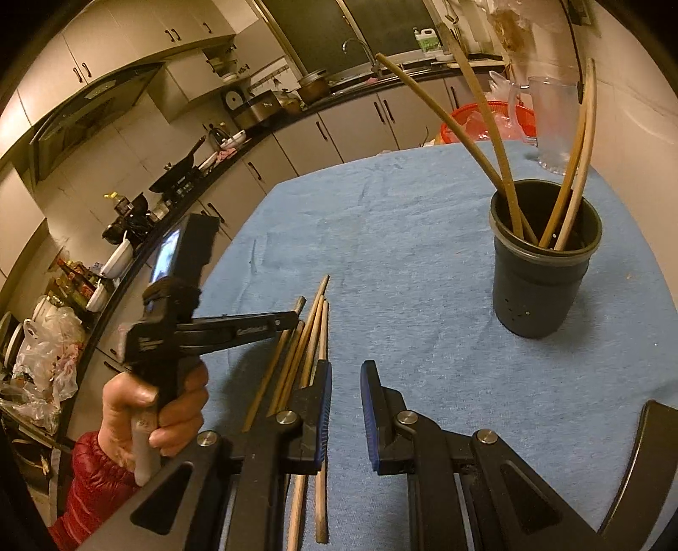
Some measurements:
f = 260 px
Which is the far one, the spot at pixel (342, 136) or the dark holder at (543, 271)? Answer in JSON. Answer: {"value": "spot at pixel (342, 136)"}
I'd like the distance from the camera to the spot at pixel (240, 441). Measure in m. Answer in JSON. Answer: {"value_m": 0.070}
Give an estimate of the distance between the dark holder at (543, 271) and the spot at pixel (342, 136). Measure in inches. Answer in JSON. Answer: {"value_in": 60.7}
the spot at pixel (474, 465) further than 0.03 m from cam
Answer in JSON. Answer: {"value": true}
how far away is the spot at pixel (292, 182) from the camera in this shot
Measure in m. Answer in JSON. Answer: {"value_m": 0.578}
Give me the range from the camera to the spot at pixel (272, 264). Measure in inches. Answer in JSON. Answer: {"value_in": 15.2}
